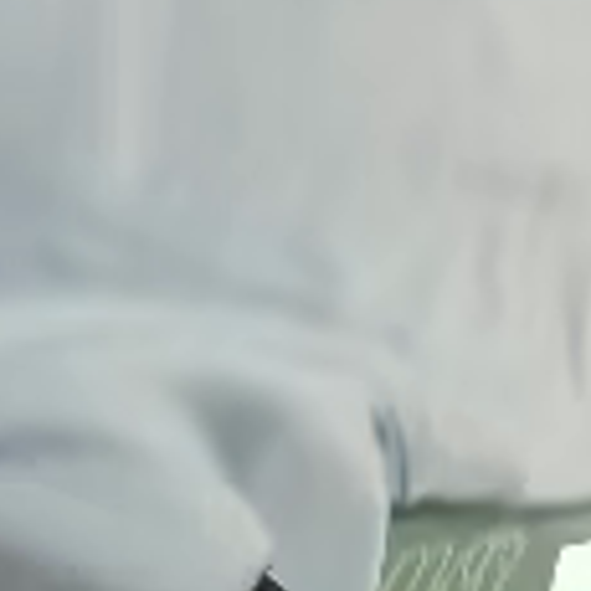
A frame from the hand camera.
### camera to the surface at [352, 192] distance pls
10.7 inches.

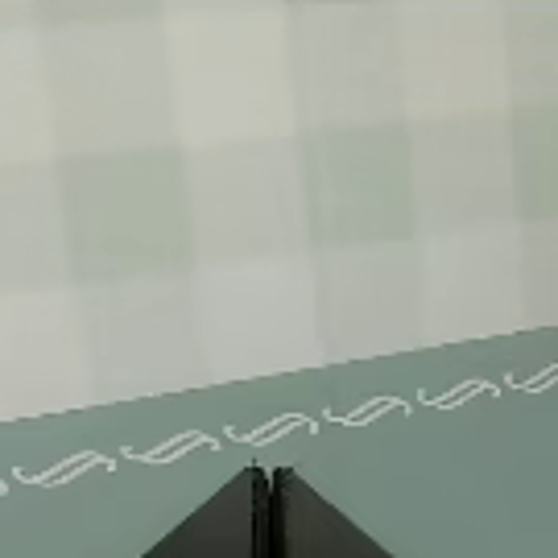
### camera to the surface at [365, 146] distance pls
13.1 inches.

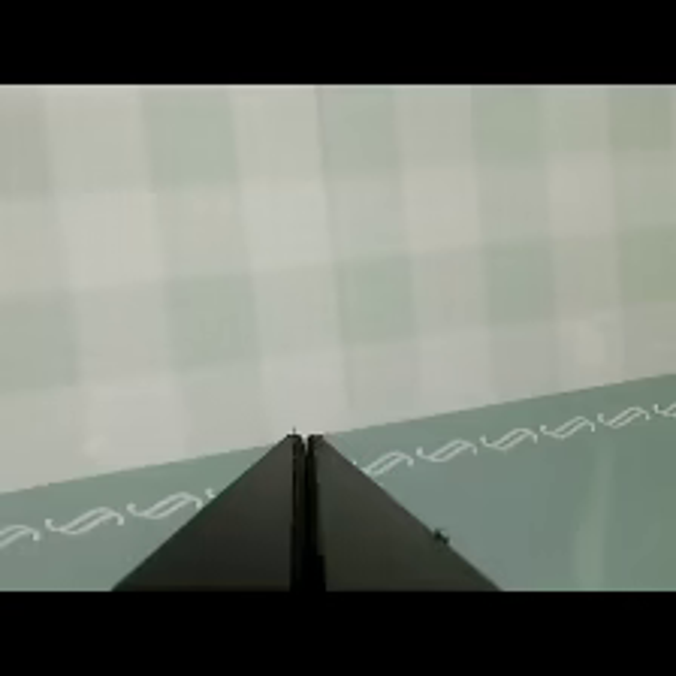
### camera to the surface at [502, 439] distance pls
14.5 inches.

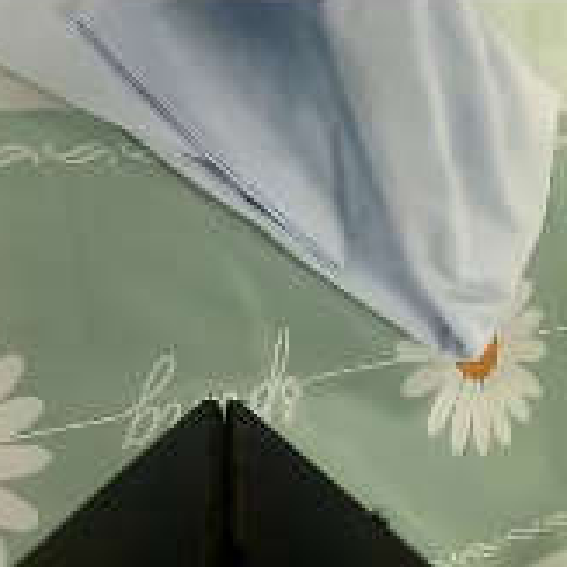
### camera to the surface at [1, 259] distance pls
13.0 inches.

